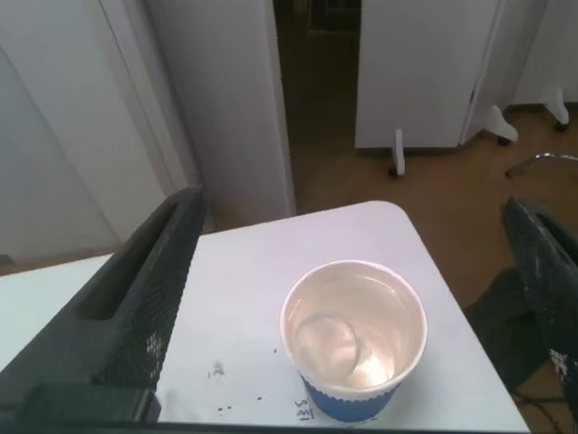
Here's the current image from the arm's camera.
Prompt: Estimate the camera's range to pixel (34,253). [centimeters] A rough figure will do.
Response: It's about 134 cm away.

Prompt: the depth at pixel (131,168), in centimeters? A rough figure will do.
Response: Close to 91 cm.

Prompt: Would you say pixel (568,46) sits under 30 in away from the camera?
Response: No

